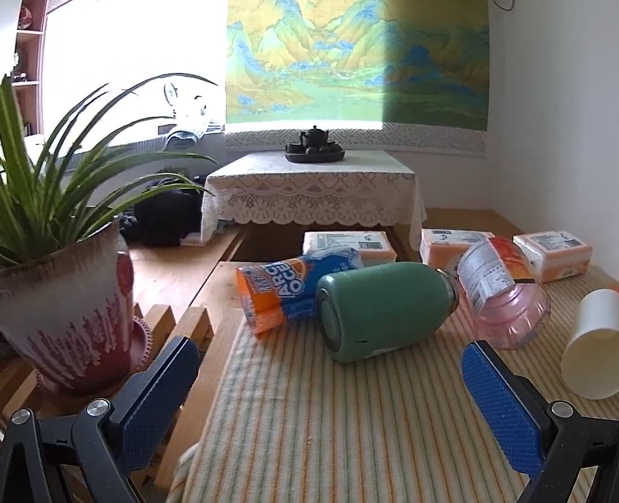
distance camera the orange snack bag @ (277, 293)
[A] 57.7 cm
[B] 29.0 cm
[B]
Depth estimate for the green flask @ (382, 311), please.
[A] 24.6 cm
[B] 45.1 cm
[A]
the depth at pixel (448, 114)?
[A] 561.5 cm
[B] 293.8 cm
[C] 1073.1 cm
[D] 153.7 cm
[D]
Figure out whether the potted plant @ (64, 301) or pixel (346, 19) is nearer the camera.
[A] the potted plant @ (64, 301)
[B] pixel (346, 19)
[A]
